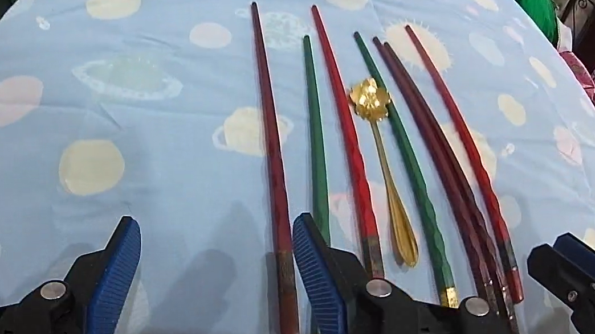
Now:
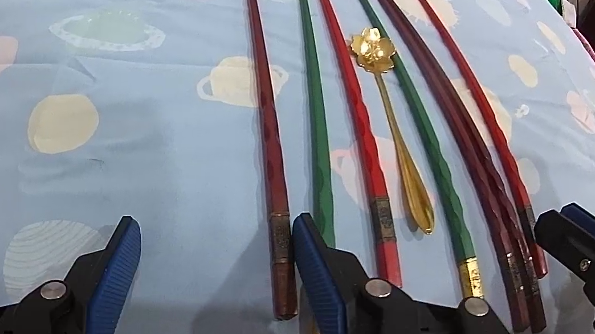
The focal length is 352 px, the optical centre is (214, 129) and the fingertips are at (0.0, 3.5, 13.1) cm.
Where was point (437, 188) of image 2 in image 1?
[422, 226]
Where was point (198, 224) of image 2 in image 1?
[211, 261]
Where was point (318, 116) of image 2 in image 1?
[319, 164]
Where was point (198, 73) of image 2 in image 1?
[213, 123]
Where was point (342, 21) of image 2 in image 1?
[342, 70]
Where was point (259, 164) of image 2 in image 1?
[267, 208]
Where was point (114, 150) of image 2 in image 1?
[140, 194]
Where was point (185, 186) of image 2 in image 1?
[202, 228]
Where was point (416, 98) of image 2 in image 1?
[407, 144]
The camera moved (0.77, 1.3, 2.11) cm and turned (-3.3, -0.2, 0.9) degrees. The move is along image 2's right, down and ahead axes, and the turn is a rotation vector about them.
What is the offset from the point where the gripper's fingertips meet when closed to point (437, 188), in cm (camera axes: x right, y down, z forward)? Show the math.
In image 1: (422, 226)
Lens distortion: too large to triangulate
Depth ≈ 13.8 cm
Right of the camera ≈ 10.3 cm
Down from the camera ≈ 2.7 cm
From the fingertips = (right, down, depth) - fingertips = (10.3, 2.7, 13.8) - (0.0, 3.5, 13.1) = (10.3, -0.8, 0.7) cm
Would the fingertips close on that exact spot? no
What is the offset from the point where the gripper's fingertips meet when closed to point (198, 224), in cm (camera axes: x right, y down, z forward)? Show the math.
In image 1: (211, 261)
Lens distortion: too large to triangulate
Depth ≈ 12.8 cm
Right of the camera = (x - centre x) * depth / focal length = (198 - 214) * 12.8 / 352 = -0.6 cm
Down from the camera = (y - centre y) * depth / focal length = (224 - 129) * 12.8 / 352 = 3.5 cm
From the fingertips = (right, down, depth) - fingertips = (-0.6, 3.5, 12.8) - (0.0, 3.5, 13.1) = (-0.6, 0.0, -0.3) cm
Would the fingertips close on that exact spot? yes
